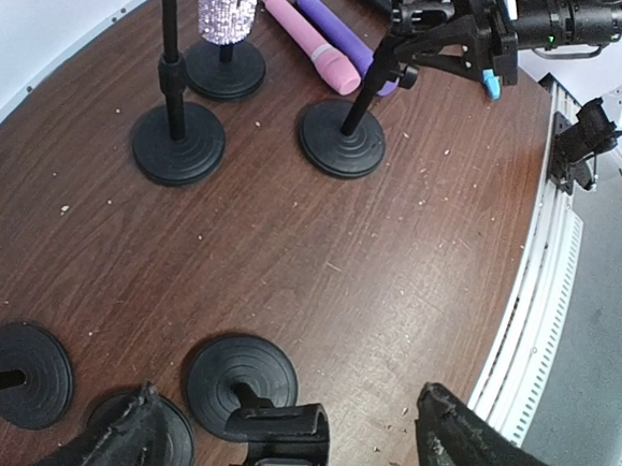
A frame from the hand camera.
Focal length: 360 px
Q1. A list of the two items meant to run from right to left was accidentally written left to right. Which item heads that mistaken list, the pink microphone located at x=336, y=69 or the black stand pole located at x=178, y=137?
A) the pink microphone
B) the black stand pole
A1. B)

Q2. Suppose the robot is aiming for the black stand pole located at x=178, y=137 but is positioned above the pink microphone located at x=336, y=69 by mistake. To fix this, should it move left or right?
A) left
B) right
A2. A)

